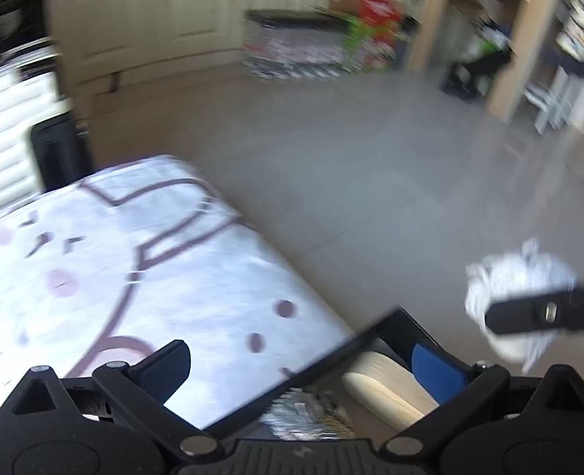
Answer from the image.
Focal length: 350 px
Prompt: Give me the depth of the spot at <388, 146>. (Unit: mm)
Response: 928 mm.

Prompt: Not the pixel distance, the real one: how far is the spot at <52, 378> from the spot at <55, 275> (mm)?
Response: 282 mm.

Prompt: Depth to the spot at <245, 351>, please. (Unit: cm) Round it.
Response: 27 cm.

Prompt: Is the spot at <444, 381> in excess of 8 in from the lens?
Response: No.

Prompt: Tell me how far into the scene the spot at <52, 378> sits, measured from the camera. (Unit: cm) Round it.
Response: 7 cm.

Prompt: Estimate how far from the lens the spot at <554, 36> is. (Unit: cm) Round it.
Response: 118 cm.

